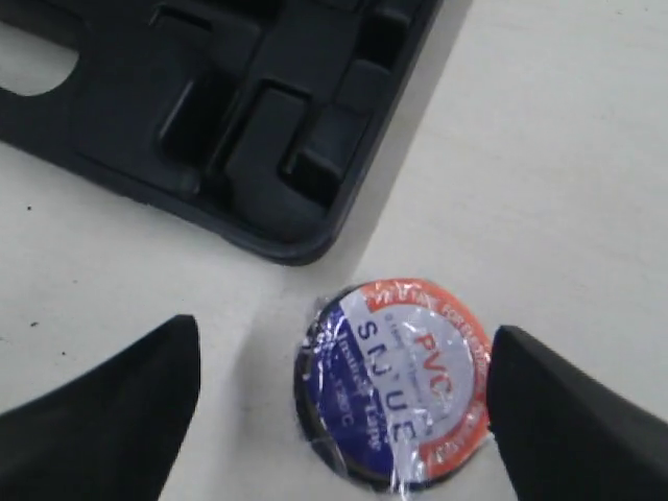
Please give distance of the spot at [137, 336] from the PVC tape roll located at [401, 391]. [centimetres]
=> 7.8 cm
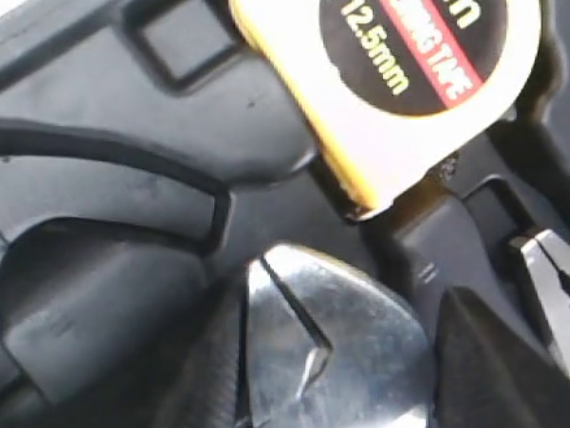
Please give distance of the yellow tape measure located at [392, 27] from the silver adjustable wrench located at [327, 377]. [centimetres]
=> 6.7 cm
